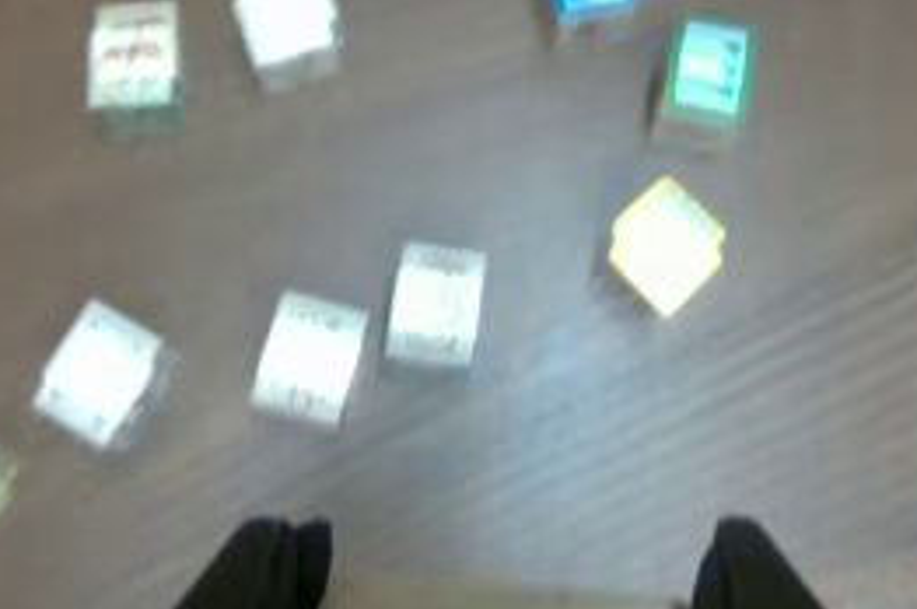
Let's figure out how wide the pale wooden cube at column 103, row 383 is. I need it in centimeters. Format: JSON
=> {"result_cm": 3.7}
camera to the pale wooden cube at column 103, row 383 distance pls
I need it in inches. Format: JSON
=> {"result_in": 14.6}
